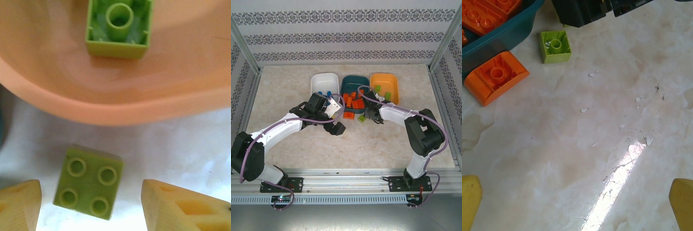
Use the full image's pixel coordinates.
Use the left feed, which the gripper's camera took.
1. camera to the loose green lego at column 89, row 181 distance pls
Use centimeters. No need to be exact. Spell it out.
Ten centimetres
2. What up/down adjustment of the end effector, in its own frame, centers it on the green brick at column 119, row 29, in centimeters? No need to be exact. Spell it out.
Up: seven centimetres
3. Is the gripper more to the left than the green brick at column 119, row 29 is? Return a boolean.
True
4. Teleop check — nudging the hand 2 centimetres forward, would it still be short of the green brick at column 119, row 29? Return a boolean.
True
